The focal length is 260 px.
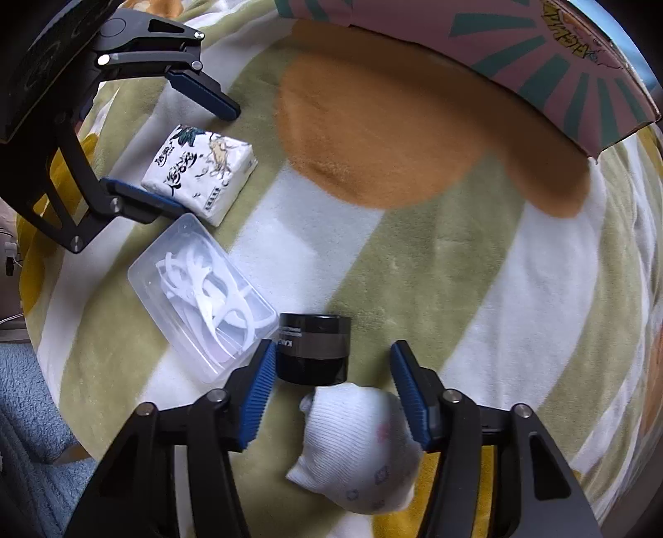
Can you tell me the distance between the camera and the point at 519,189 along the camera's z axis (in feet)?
0.359

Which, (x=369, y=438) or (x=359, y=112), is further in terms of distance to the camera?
(x=359, y=112)

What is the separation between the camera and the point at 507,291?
0.350 ft

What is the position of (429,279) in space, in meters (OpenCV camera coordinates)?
(0.044, -0.001, 0.110)

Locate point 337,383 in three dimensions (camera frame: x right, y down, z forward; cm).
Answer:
(0.2, 4.5, 10.7)

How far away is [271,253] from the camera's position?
121 mm

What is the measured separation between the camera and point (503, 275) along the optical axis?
107mm

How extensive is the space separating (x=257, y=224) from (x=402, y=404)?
0.108 meters

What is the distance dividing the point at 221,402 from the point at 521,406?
0.105 meters

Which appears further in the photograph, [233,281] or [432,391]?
[233,281]

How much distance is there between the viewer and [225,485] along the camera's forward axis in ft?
0.140

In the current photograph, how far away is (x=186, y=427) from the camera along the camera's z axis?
0.195ft

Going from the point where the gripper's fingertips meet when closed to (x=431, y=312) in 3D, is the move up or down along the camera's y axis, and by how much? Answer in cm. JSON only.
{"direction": "up", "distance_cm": 2.2}

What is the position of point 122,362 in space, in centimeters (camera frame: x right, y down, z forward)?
(-14.3, 5.5, 12.2)

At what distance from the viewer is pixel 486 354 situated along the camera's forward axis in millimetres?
105

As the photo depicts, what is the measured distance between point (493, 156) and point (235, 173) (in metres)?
0.144

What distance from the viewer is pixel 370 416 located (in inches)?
3.80

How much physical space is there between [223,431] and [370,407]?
6.2 centimetres

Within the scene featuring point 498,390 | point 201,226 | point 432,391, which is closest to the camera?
point 432,391

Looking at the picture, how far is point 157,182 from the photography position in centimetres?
11.1

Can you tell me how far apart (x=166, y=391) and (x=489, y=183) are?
0.727ft

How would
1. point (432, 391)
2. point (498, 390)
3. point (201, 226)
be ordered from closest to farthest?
point (432, 391)
point (498, 390)
point (201, 226)

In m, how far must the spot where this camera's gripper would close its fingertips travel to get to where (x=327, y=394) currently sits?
0.029

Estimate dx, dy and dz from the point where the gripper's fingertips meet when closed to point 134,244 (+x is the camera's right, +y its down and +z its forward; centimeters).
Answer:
(-13.3, -6.1, 0.1)

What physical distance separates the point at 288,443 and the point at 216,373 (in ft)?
0.179

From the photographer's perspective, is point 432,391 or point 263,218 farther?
point 263,218

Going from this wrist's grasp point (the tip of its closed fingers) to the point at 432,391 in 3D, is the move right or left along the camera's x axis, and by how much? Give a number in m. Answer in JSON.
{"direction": "right", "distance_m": 0.035}
